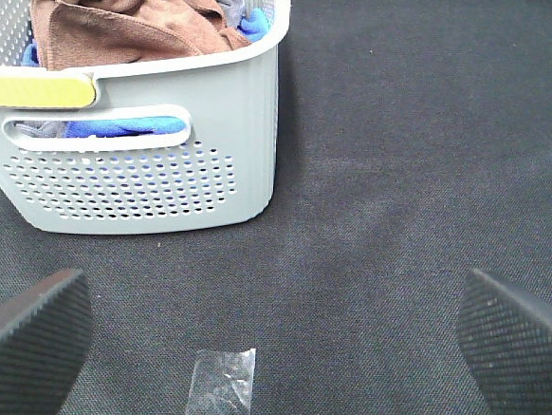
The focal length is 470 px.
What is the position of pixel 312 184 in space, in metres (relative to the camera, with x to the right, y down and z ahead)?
(0.036, -0.022, 0.460)

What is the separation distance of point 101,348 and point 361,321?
0.202m

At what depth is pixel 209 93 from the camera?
0.966 feet

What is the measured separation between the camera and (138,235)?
429 mm

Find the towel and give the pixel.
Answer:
(126,16)

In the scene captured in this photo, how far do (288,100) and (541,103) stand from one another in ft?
0.923

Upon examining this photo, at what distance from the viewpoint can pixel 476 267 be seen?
401 mm

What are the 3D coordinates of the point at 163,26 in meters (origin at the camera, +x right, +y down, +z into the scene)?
(-0.117, -0.189, 0.482)

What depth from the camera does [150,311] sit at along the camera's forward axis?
0.385 metres

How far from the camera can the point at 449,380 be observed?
0.349 meters

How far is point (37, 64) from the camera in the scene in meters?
0.453

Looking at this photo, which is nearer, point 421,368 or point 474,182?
point 421,368

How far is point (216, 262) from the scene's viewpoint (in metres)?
0.411

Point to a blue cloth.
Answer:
(126,124)

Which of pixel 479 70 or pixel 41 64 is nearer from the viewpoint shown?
pixel 41 64

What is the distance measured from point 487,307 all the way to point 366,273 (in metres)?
0.293

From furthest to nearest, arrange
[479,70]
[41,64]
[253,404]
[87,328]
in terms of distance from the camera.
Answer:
[479,70]
[41,64]
[253,404]
[87,328]

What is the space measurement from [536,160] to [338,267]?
0.783 feet

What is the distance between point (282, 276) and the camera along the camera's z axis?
400 millimetres
